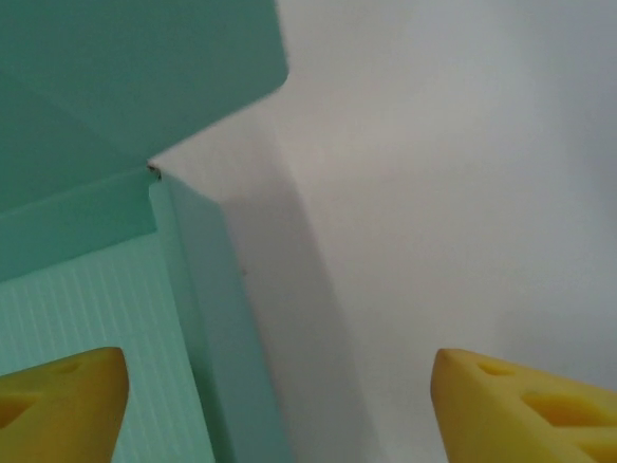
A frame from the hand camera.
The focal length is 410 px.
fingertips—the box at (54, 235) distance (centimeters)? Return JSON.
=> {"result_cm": 7.3}
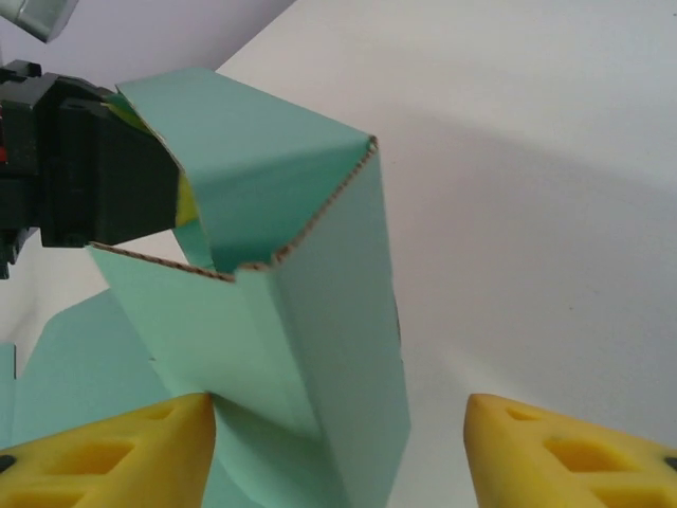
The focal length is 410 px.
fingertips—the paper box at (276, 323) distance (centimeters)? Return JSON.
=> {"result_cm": 4.1}
